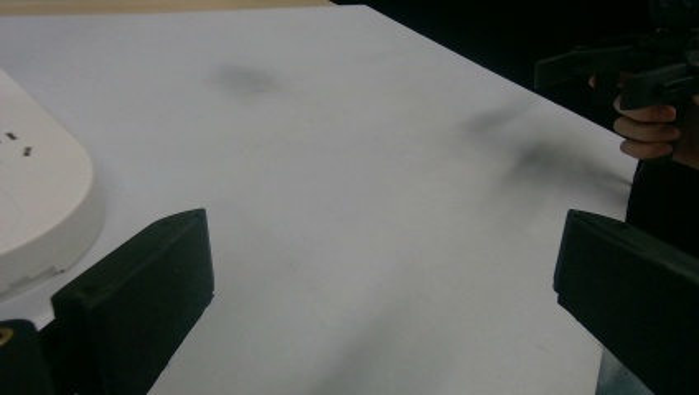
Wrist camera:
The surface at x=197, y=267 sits 8.2cm from the camera.
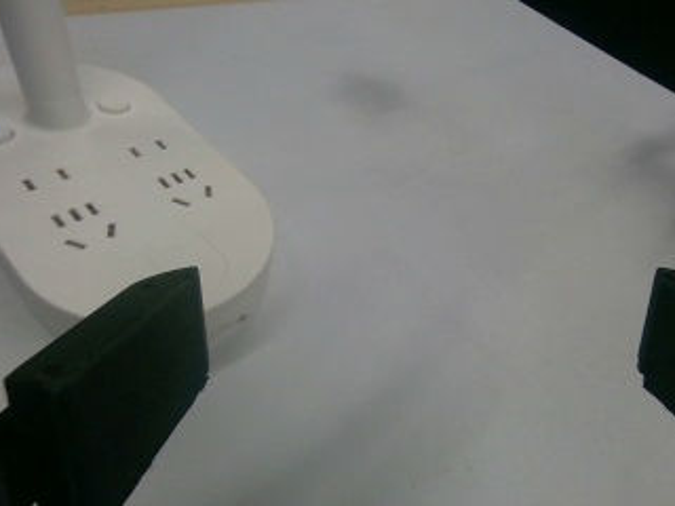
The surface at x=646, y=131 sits 42.7cm from the camera.
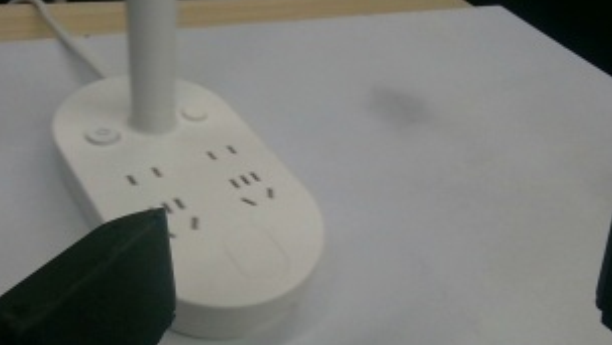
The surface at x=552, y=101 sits 46.8cm from the camera.
